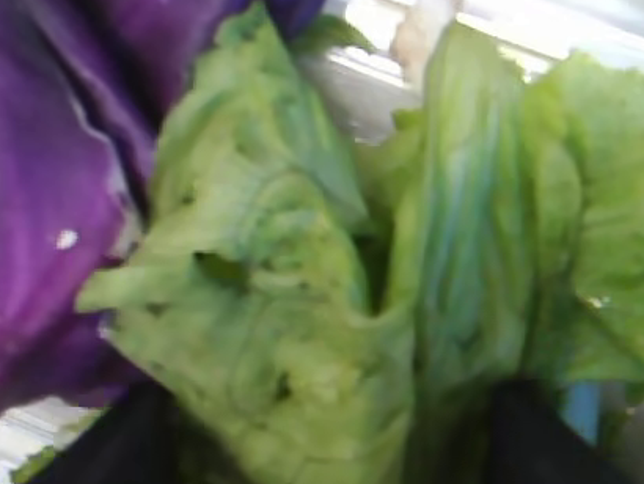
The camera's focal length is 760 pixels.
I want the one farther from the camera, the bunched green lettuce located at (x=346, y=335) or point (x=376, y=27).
point (x=376, y=27)
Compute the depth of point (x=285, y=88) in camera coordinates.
approx. 10.6 centimetres
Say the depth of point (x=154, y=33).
approx. 11.0 centimetres
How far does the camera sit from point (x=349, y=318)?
approx. 9.5 centimetres
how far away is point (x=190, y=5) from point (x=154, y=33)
approx. 0.7 centimetres
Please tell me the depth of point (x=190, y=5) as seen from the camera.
approx. 10.8 centimetres
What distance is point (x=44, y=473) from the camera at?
approx. 9.0 centimetres
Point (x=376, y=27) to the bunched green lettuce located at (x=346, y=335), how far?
approx. 6.3 centimetres
